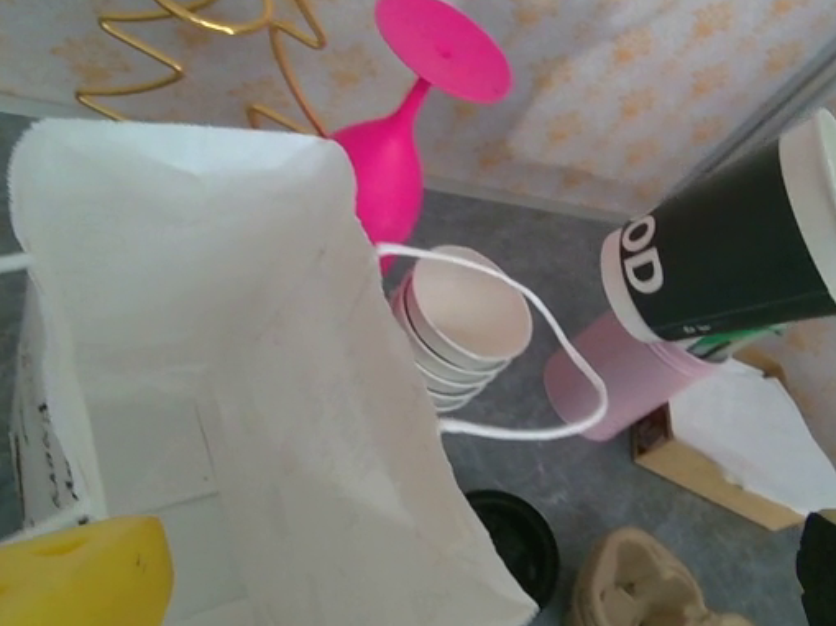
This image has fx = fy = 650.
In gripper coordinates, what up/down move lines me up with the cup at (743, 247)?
Down 0.9 inches.
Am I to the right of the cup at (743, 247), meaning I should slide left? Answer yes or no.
No.
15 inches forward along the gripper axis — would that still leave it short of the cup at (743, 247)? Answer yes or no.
No.
